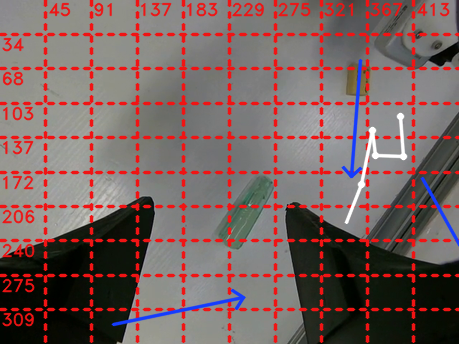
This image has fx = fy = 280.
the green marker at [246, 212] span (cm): 9
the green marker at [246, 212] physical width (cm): 3
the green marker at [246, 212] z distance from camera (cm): 30
